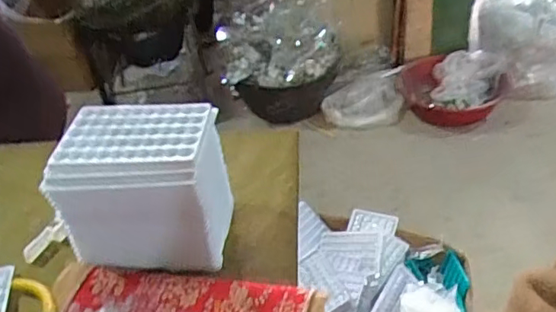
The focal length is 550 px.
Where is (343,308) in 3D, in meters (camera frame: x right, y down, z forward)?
(0.110, 0.258, 0.929)

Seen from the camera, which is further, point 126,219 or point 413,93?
point 413,93

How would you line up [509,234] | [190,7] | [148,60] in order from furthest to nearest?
[148,60] > [190,7] > [509,234]

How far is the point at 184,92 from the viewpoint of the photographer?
7.005ft

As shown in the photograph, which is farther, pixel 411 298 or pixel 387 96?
pixel 387 96

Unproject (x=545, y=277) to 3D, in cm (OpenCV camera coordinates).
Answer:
(16.1, 7.3, 33.1)

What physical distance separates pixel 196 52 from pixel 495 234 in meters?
1.169

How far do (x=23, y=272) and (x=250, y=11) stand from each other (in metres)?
1.413

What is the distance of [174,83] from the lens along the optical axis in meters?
2.077

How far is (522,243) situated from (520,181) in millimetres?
174

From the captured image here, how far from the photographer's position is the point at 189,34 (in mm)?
1876

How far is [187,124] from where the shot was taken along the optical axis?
46.4 cm

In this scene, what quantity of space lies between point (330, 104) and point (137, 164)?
4.774ft

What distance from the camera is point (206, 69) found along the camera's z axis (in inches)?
84.74

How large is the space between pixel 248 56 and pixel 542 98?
0.951 metres

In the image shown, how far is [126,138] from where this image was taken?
45.5 cm

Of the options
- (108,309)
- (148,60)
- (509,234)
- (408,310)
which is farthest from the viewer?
(148,60)

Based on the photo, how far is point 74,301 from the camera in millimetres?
442

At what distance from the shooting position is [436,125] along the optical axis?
1.772 metres

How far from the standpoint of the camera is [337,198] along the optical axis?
1653 millimetres

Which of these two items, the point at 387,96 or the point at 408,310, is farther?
the point at 387,96

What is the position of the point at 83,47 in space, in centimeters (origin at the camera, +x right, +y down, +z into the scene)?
(-61.9, -34.5, 174.9)

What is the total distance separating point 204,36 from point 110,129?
1.643 meters
